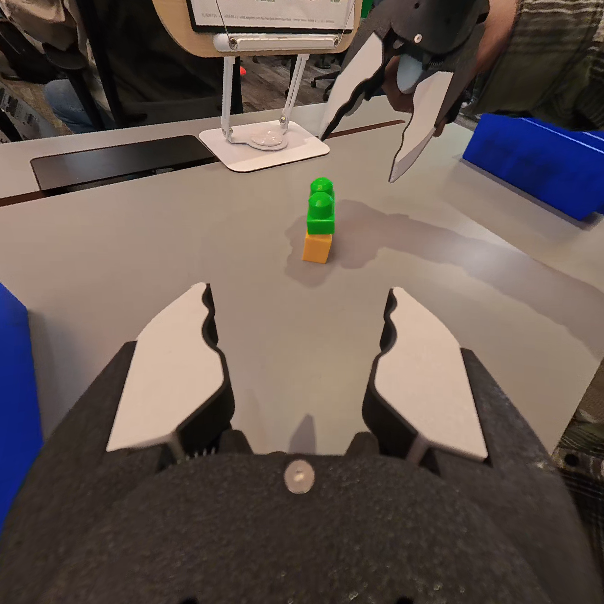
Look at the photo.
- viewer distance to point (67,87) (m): 1.02
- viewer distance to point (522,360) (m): 0.28
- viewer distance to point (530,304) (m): 0.33
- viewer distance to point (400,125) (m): 0.66
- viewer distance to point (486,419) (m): 0.06
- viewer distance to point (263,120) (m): 0.58
